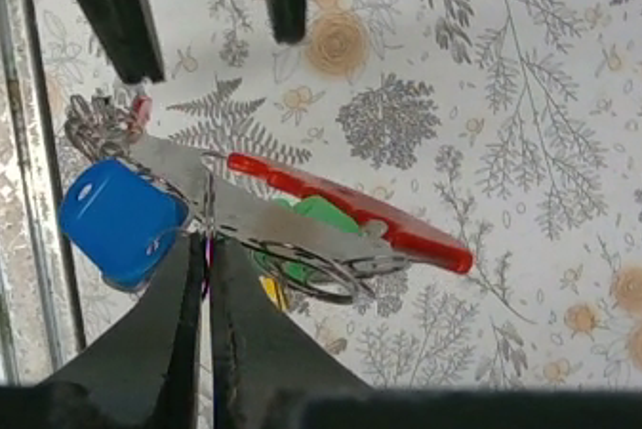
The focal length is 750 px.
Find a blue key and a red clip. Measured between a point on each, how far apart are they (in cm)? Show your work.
Blue key: pixel (115, 216), depth ≈ 16.8 cm
Red clip: pixel (406, 235), depth ≈ 18.4 cm
Offset across the image ≈ 7.0 cm
Depth offset = 18.4 - 16.8 = 1.6 cm
Straight-line distance = sqrt(offset across the image^2 + depth offset^2) = sqrt(7.0^2 + 1.6^2) = 7.2 cm
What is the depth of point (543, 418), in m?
0.033
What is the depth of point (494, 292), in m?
0.476
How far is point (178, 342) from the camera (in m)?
0.091
